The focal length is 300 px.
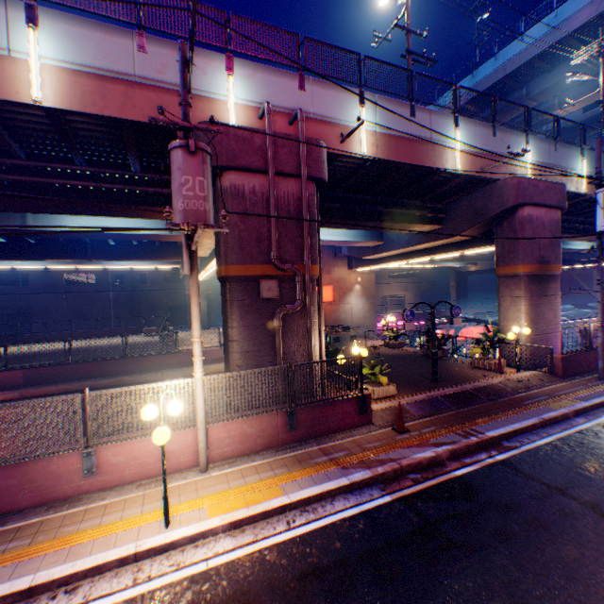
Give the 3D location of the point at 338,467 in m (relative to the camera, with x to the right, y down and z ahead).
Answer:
(0.86, 3.91, 7.14)

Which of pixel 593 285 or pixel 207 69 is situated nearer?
pixel 207 69

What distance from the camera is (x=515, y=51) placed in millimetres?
28328

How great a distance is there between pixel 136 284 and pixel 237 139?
44.9m

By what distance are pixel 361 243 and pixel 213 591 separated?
21.7 meters

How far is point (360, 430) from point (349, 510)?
3.02 meters

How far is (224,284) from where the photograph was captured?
953cm

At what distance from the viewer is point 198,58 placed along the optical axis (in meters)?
9.34

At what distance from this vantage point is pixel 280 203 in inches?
380

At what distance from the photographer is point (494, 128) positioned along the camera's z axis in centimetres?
1455

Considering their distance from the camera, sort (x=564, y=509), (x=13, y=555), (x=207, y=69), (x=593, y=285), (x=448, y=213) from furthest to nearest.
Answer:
(x=593, y=285)
(x=448, y=213)
(x=207, y=69)
(x=564, y=509)
(x=13, y=555)

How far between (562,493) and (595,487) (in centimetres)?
82

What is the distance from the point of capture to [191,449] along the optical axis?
7.30 m

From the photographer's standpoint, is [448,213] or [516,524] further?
[448,213]

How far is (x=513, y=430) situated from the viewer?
869 centimetres

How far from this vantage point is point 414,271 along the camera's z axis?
6625 cm

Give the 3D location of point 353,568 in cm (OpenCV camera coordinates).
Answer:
(81, 419, 474)

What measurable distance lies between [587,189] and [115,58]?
78.5ft

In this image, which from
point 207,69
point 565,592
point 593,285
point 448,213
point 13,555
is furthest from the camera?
point 593,285

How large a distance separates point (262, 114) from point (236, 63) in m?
1.86

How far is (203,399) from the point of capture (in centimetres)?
713

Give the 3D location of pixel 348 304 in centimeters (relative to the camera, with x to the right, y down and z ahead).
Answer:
(475, 24, 3070)

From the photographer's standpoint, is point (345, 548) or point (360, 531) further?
point (360, 531)
